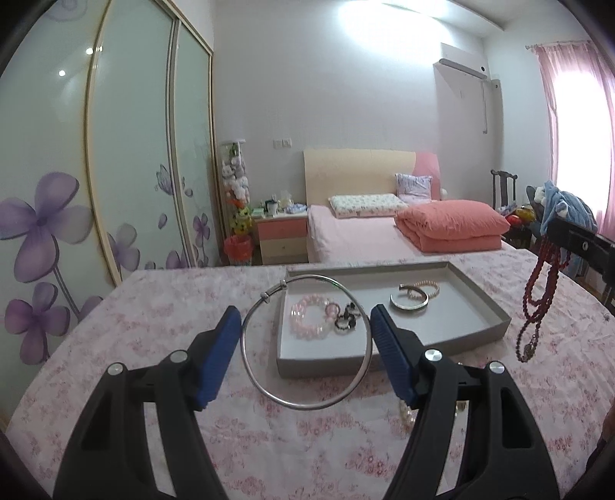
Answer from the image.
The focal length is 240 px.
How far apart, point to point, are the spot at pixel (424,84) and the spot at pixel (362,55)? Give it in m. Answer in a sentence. The distance of the spot at pixel (424,84) from the spot at pixel (362,55) is about 0.776 metres.
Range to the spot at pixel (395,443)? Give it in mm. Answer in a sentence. The distance between the lens and the spot at pixel (395,443) is 153 millimetres.
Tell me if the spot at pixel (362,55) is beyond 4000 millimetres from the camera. No
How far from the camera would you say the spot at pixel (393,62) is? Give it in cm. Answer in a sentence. The spot at pixel (393,62) sits 182.8 centimetres from the camera.
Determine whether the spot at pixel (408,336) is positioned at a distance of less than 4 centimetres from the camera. No
